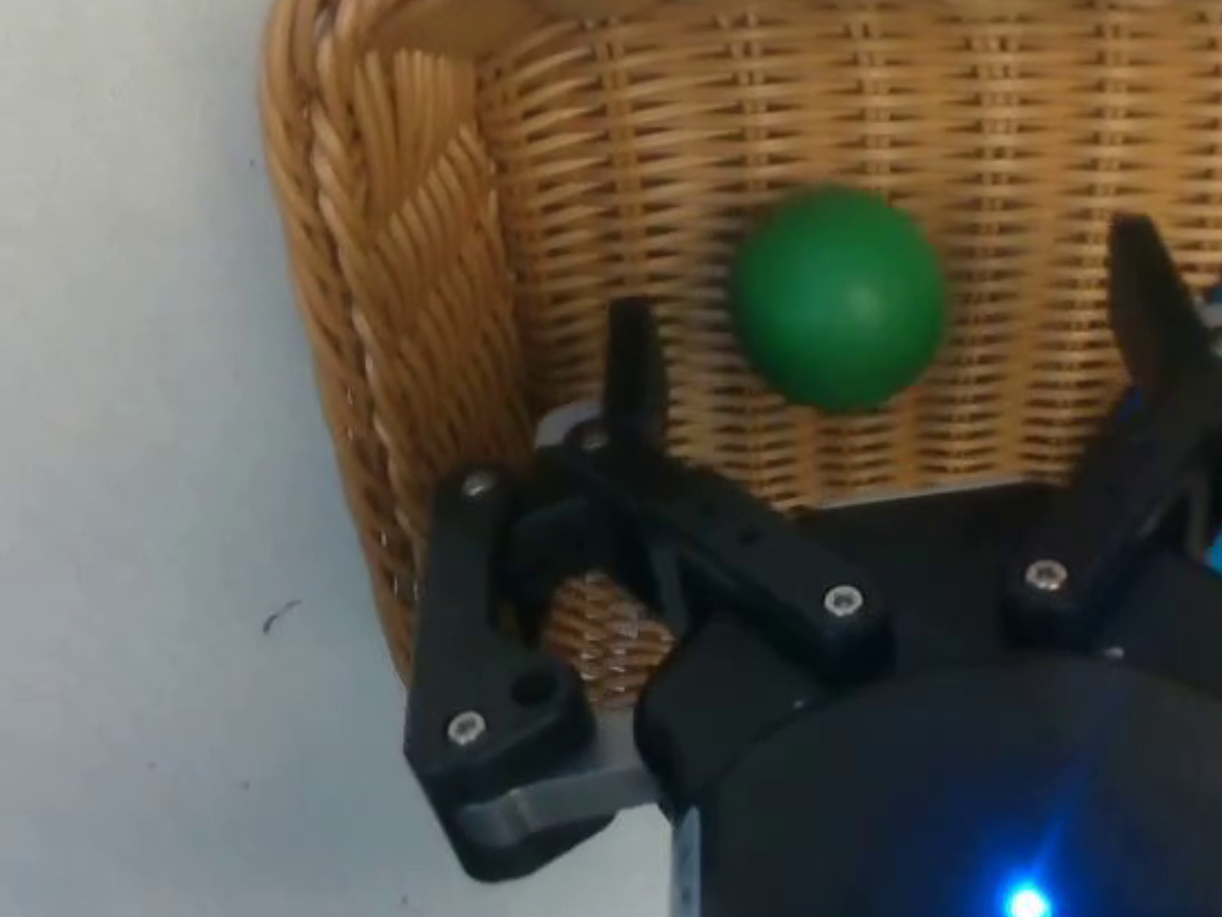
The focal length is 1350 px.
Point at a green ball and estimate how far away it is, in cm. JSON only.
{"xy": [839, 288], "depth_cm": 26.4}
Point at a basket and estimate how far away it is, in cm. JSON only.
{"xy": [531, 121], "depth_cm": 26.9}
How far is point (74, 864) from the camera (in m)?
0.415
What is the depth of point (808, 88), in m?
0.270
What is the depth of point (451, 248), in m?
0.264
